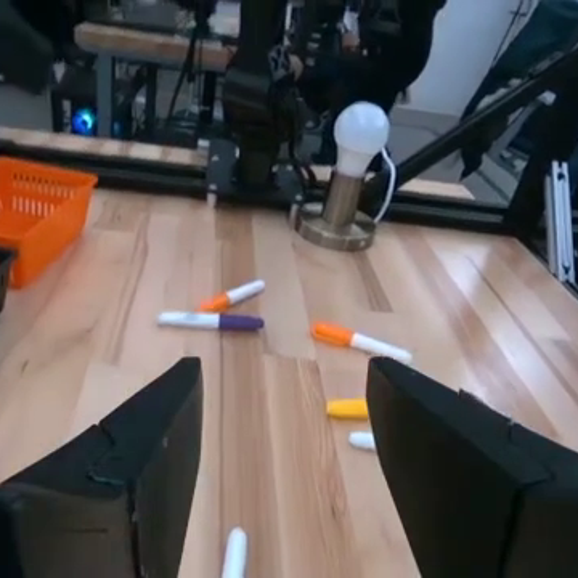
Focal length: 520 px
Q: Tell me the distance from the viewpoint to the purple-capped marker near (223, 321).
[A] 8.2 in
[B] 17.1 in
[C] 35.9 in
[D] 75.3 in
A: B
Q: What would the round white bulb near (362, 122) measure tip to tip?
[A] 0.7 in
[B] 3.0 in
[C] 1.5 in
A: B
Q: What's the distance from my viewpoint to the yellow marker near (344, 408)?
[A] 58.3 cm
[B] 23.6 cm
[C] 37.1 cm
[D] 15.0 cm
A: C
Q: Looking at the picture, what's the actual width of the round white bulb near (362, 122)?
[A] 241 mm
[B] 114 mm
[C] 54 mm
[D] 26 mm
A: C
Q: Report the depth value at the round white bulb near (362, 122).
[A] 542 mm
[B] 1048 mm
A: A
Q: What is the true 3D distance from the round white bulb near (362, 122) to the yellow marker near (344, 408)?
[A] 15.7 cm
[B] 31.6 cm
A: B
